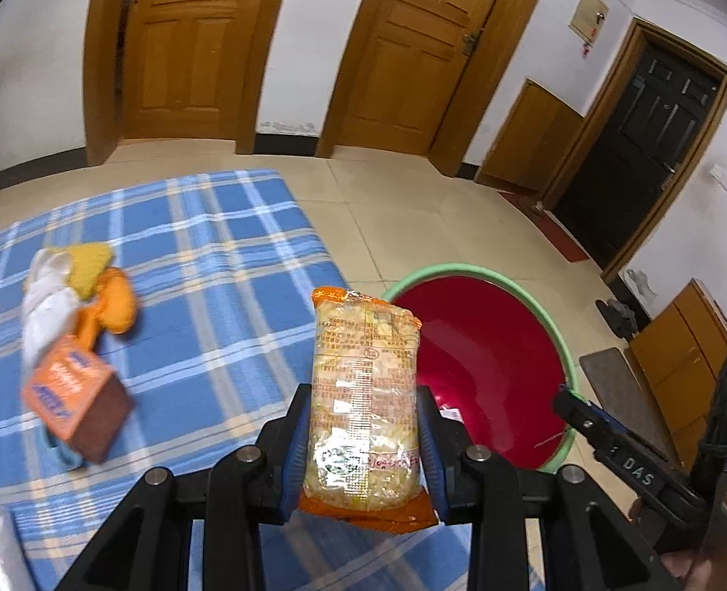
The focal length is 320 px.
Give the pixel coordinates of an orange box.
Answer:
[73,399]

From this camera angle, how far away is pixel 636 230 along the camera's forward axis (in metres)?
1.566

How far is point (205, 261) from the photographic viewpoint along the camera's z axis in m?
0.238

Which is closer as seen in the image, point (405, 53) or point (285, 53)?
point (285, 53)

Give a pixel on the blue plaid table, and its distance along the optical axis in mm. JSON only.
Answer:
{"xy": [206, 290], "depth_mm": 220}

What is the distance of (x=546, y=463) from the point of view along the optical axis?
0.222 metres

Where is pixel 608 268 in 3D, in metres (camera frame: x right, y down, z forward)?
(1.750, -0.219, 1.796)

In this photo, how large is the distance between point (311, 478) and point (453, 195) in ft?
6.431

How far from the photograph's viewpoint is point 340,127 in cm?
161.1

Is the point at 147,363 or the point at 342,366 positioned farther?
the point at 147,363

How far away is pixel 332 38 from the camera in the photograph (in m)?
1.168

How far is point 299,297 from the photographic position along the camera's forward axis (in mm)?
241

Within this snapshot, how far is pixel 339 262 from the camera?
3.744ft

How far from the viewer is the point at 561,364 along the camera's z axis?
30.6 centimetres

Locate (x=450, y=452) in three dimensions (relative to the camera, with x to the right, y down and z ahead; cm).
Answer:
(2.3, 4.1, 7.5)

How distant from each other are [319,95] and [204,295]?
157.6 centimetres

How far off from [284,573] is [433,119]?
233.8 centimetres

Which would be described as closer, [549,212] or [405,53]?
[405,53]

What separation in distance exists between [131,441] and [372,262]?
108.7 cm
